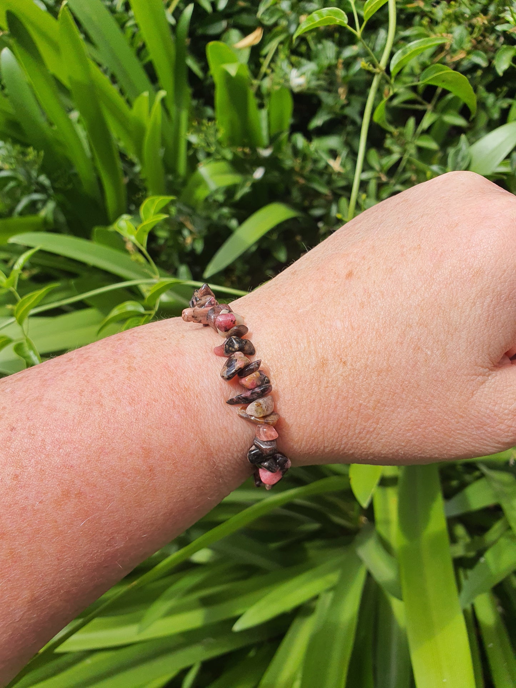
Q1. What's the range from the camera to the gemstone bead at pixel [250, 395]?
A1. 19.8 centimeters

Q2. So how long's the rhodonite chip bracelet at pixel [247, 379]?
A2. 7.5 centimeters

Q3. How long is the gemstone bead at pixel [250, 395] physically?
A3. 1.7 centimeters

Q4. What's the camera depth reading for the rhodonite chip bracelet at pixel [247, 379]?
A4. 19.9 centimeters

